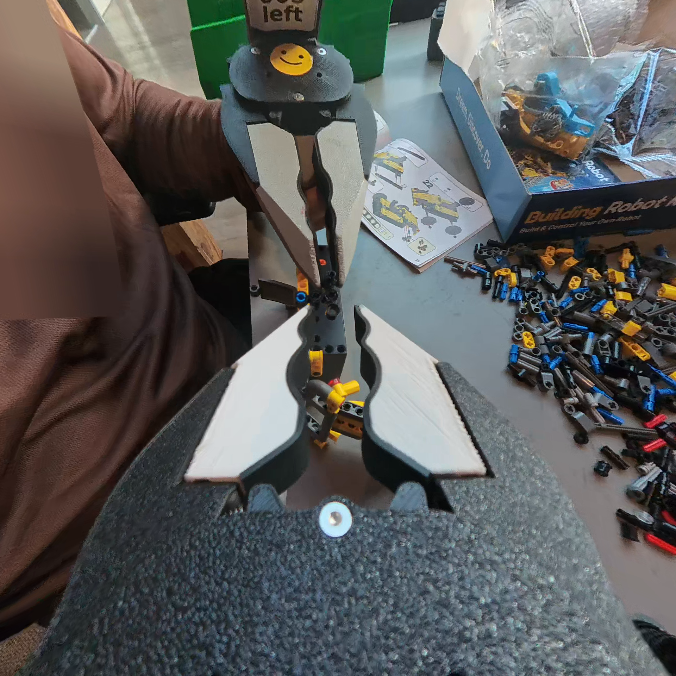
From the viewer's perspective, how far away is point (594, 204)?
24.7cm

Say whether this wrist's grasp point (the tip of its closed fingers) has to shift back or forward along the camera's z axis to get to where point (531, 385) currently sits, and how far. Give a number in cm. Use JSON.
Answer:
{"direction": "forward", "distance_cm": 7.1}

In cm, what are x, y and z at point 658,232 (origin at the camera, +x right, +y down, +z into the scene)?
(31.6, -10.4, 27.9)

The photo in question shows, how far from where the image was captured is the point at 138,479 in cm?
6.2

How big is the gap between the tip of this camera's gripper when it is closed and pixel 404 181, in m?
0.262

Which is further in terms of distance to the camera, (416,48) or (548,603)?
(416,48)

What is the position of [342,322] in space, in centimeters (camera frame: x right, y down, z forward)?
(0.3, -1.1, 19.7)

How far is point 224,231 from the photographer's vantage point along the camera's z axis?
1.335 m

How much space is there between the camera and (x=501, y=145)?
0.905 feet

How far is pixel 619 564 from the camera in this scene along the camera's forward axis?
6.84 inches

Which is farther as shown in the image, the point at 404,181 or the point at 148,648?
the point at 404,181

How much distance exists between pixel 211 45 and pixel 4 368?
1.509ft

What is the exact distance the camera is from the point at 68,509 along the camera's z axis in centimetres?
17.9

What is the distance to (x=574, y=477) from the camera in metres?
0.196

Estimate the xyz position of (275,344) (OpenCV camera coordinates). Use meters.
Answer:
(-0.023, 0.002, 0.105)

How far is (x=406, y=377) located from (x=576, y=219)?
0.949ft

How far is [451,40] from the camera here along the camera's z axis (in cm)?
30.3

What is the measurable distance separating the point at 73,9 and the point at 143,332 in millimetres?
4879

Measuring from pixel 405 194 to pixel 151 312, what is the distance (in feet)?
0.963

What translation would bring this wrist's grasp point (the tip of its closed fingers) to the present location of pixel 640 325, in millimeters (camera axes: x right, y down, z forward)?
(247, 4, 78)

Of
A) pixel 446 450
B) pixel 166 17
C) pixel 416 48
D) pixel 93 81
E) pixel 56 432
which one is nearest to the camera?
pixel 446 450

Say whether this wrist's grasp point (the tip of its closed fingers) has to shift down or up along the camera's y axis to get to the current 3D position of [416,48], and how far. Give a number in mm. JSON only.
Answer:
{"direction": "up", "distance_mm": 491}

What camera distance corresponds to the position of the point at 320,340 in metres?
0.188

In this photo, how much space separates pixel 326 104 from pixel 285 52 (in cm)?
4.4

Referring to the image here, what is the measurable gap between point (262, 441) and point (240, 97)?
194 millimetres

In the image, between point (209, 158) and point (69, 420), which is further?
point (209, 158)

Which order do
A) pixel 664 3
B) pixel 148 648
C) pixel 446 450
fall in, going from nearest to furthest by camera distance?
pixel 148 648 → pixel 446 450 → pixel 664 3
